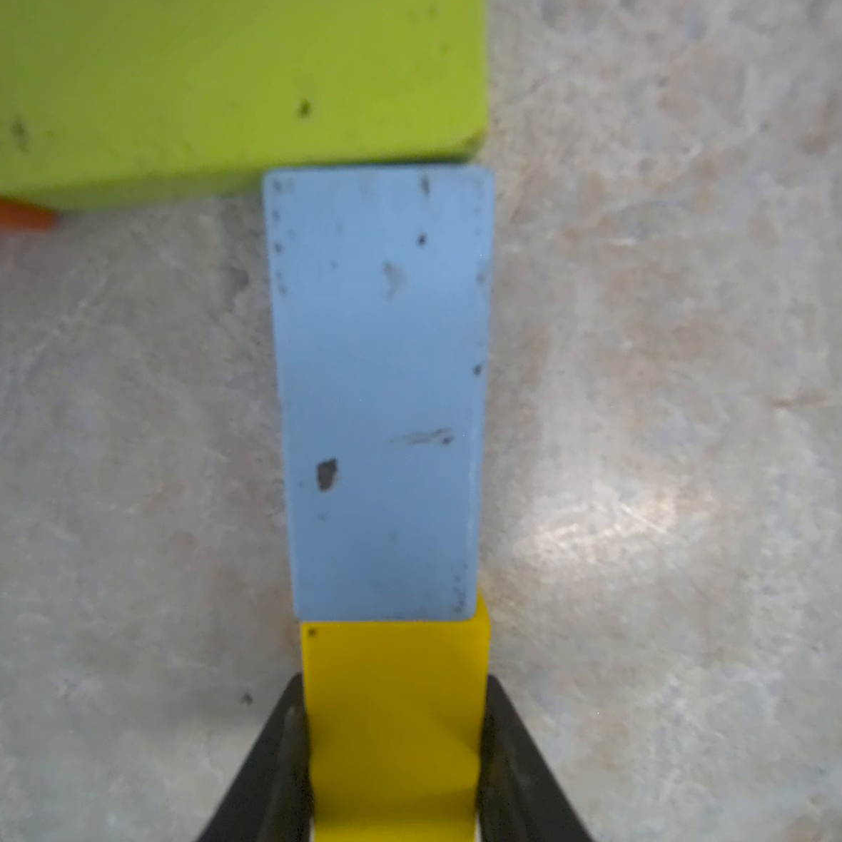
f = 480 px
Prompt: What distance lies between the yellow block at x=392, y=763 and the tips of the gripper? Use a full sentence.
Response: The separation between the fingertips and the yellow block measures 1.4cm.

